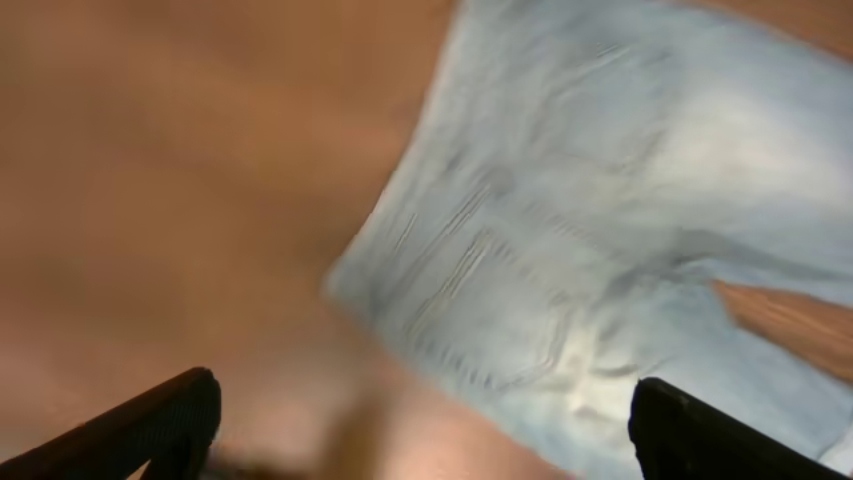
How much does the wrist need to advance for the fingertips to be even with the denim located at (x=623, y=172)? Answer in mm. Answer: 336 mm
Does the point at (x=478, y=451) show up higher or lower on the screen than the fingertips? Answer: lower
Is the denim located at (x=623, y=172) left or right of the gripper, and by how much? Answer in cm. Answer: 19.0 cm right
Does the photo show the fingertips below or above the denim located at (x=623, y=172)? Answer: below
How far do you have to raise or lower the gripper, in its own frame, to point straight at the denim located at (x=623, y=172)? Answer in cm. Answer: 5.3 cm down
